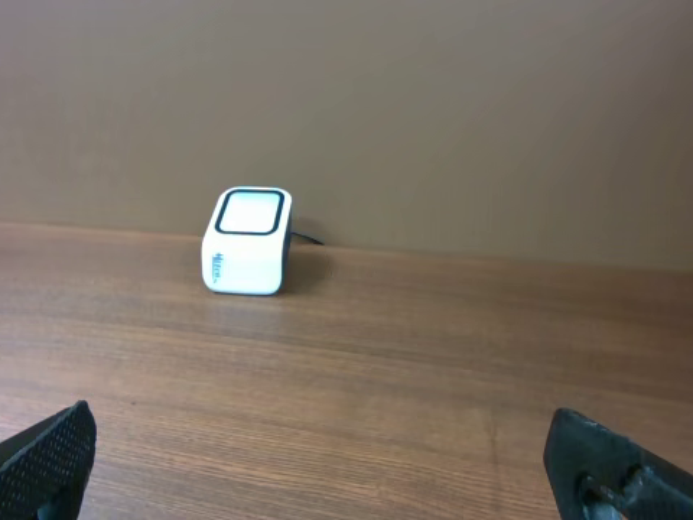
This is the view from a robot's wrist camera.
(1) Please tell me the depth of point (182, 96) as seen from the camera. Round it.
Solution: About 59 centimetres
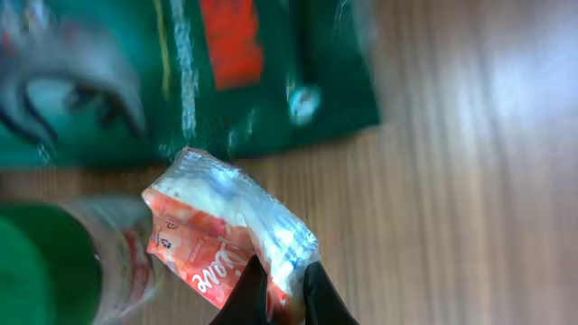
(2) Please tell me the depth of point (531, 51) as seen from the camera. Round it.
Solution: About 16 centimetres
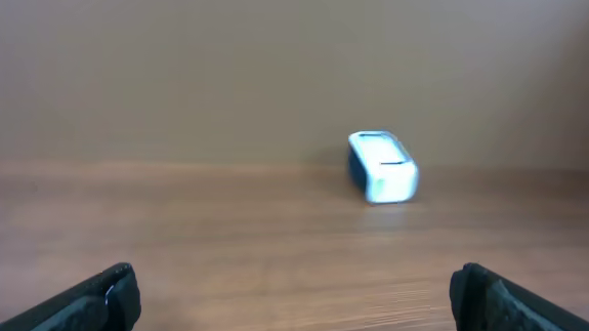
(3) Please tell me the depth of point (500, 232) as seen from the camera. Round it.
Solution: About 53 centimetres
